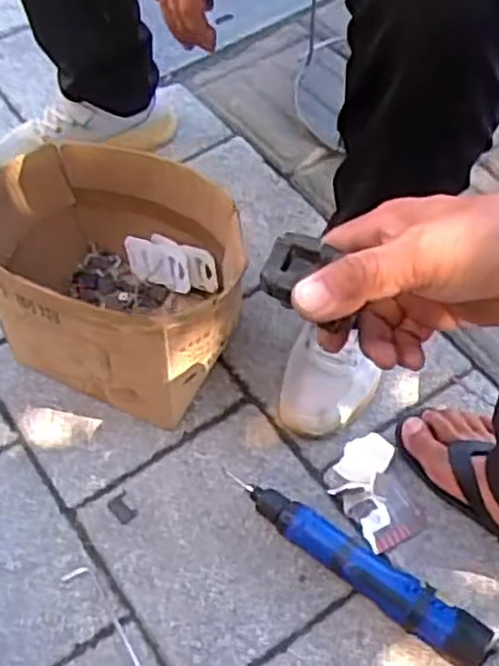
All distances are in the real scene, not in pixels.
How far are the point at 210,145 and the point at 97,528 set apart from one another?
0.606 metres

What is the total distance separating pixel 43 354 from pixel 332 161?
1.680 feet

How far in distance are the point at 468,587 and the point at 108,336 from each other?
0.456 meters

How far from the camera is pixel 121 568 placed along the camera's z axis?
772 millimetres

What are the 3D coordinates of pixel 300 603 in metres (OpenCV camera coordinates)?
(0.054, 0.283, 0.759)

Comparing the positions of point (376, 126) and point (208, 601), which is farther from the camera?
point (208, 601)

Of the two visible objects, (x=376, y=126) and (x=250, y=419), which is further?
(x=250, y=419)

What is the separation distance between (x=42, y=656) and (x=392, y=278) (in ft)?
1.851

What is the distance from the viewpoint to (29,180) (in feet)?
2.754

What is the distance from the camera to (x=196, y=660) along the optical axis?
722 mm

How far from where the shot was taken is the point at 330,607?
755mm

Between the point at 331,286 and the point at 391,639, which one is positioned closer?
the point at 331,286

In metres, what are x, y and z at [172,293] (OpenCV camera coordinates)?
(-0.099, -0.049, 0.945)

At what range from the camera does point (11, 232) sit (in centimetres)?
85.4

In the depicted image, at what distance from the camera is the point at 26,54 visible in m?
1.199

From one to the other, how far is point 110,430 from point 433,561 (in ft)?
1.281

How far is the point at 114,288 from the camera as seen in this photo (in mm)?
952

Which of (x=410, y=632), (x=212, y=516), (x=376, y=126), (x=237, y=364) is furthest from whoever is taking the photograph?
(x=237, y=364)

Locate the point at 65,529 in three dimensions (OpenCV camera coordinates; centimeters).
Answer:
(-20.3, 21.6, 79.7)

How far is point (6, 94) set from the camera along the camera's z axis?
116.5 cm

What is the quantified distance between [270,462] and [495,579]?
0.270m

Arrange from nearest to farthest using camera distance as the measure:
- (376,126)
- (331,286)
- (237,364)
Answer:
1. (331,286)
2. (376,126)
3. (237,364)

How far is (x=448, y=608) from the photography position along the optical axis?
0.709 meters
